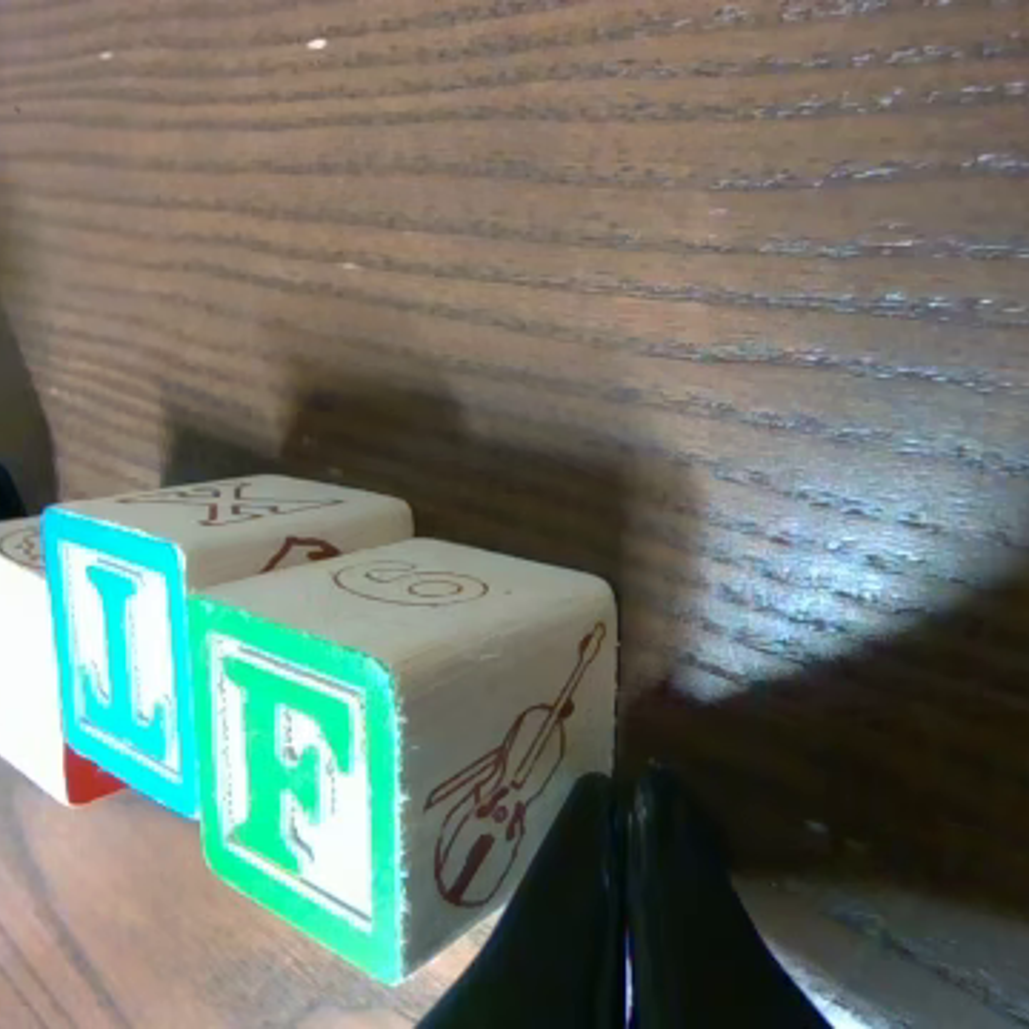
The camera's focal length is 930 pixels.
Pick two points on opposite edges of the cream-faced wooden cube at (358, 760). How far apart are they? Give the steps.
Actual span ~ 3.9 cm
Edge pixels: (204, 760), (610, 760)
Span in pixels = 610 - 204 = 406 px
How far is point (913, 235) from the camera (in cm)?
7.3
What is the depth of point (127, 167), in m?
0.138
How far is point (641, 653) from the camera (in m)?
0.095
